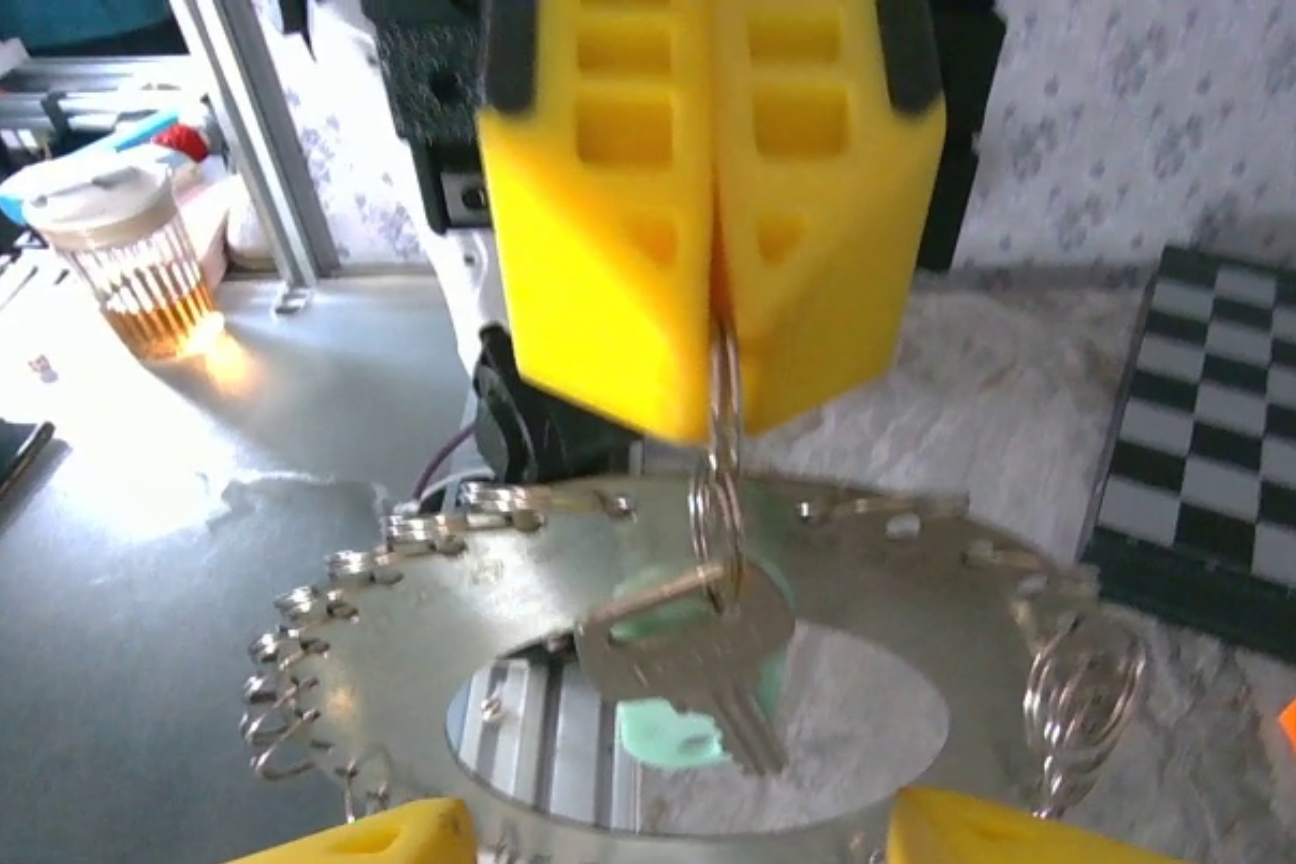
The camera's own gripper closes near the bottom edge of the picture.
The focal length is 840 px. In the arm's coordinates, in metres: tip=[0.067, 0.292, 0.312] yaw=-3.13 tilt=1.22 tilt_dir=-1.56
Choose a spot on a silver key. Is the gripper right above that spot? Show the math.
Silver key: at (675, 648)
Going straight down, the gripper lands: below the picture
Offset right in the picture ≈ 0.000 m
Offset up in the picture ≈ 0.021 m
Picture right, in the arm's axes = (cos(yaw), sin(yaw)) = (cos(-3.13), sin(-3.13)) = (-1.000, -0.012)
Picture up, in the arm's axes = (-sin(yaw), cos(yaw)) = (0.012, -1.000)
Move = offset right × picture right + offset up × picture up = 0.000 × (-1.000, -0.012) + 0.021 × (0.012, -1.000) = (0.000, -0.021) m
Target = tip + move = (0.067, 0.292) + (0.000, -0.021) = (0.067, 0.271) m
Distance to move = √(0.000² + (-0.021)²) = 0.021 m
Lined up (within 0.02 m)? 0.021 ≥ 0.02, so no
